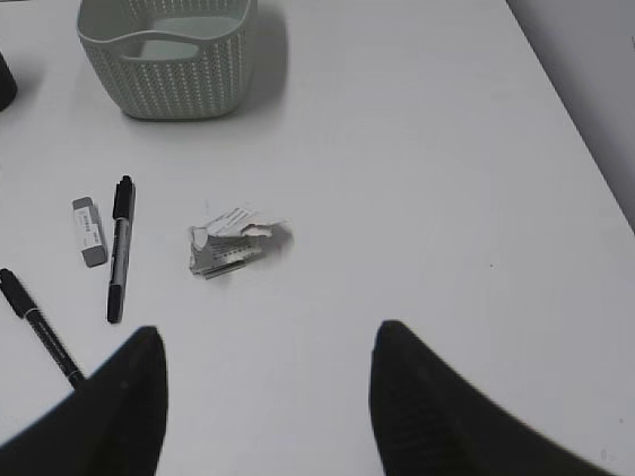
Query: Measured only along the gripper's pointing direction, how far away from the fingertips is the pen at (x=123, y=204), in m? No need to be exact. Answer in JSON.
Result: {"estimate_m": 0.33}
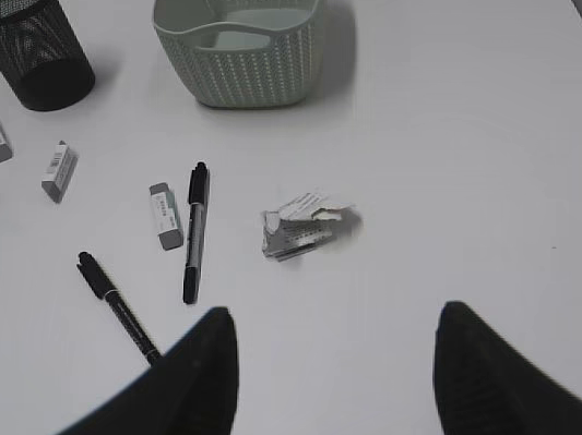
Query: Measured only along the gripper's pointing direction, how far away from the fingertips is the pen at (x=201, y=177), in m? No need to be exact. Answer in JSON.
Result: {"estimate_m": 0.34}
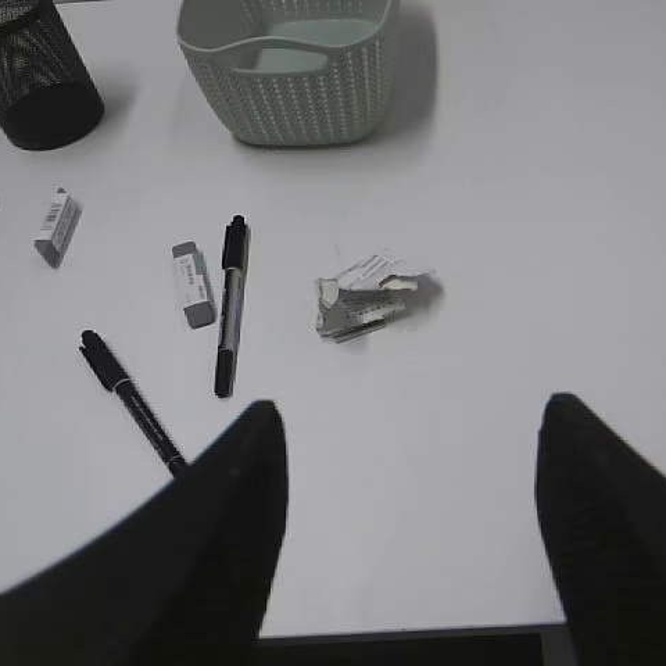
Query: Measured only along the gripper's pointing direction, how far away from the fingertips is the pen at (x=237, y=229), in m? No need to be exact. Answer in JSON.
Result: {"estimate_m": 0.34}
